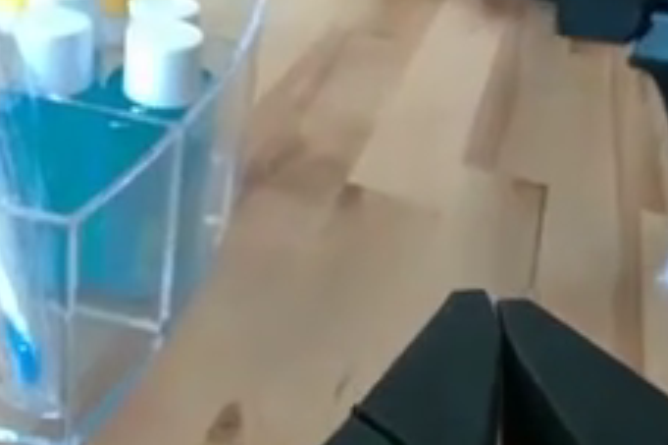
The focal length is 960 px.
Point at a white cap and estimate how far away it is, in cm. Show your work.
Position in the image: (160, 39)
Edge pixels: (163, 19), (163, 107)
Apparent size = 107 - 19 = 88 px
True size ~ 2.7 cm
Distance from the camera = focal length * true size / apparent size = 960 * 2.7 / 88 = 29.5 cm
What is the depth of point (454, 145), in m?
0.467
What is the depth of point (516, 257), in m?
0.391
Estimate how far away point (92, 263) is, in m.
0.283
